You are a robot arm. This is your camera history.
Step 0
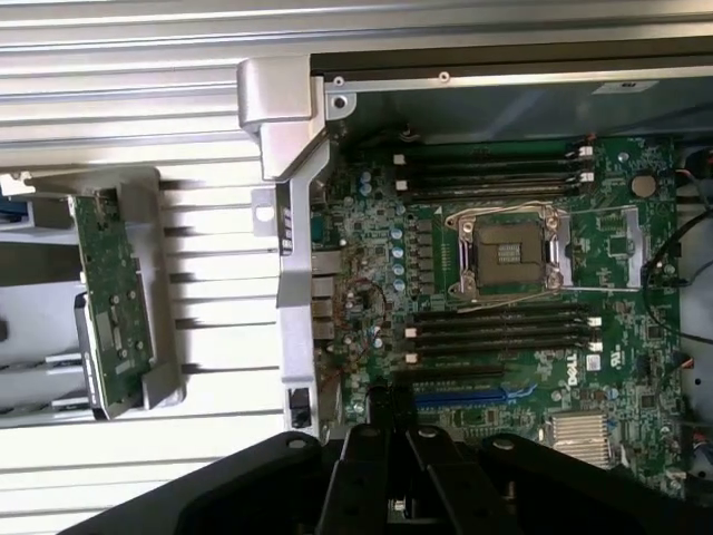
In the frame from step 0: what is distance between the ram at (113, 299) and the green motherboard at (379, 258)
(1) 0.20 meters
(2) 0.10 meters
1
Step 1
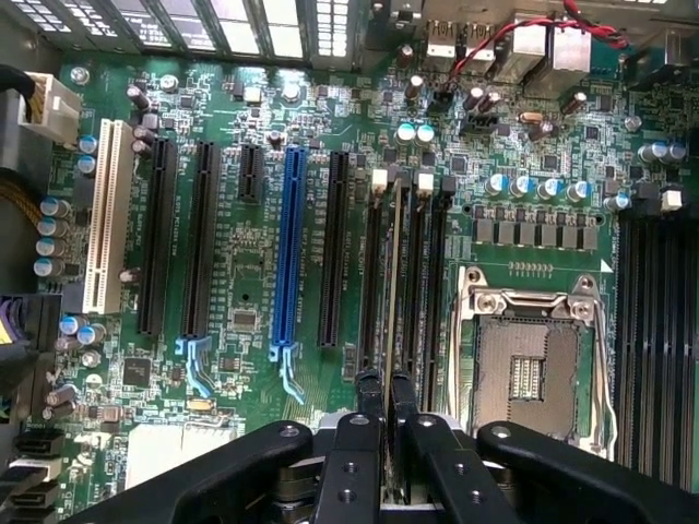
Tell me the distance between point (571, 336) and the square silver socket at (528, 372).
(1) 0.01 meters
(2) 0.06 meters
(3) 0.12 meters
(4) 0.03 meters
4
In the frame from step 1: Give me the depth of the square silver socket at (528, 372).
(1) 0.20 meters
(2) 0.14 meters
1
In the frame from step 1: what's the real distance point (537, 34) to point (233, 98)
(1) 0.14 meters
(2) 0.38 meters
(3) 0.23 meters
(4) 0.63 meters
1
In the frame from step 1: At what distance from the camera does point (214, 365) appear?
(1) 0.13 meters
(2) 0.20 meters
2
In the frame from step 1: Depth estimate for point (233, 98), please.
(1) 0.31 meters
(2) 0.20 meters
2
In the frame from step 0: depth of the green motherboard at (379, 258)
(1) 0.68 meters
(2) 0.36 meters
2
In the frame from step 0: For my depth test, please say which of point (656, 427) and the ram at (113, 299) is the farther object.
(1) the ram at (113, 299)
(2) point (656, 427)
2
